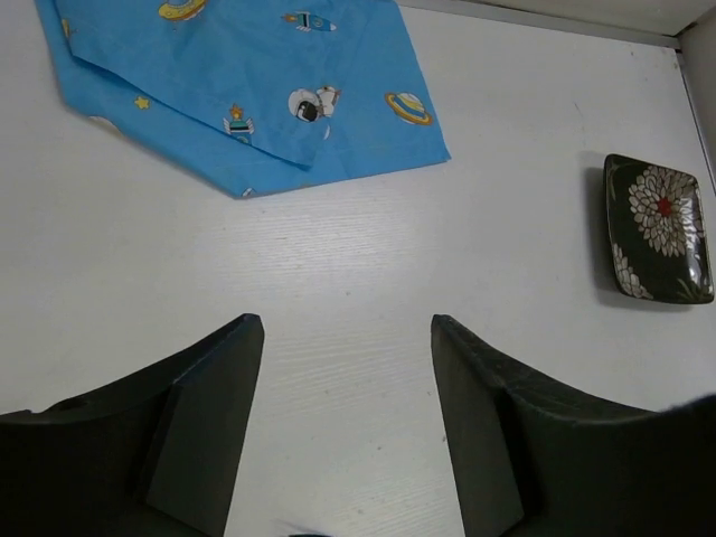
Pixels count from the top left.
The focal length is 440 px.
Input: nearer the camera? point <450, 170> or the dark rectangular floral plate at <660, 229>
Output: point <450, 170>
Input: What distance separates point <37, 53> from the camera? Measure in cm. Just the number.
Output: 35.8
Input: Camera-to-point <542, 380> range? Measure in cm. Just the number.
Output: 8.8
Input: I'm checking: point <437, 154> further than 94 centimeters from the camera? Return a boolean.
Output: false
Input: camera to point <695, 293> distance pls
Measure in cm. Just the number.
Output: 58.0
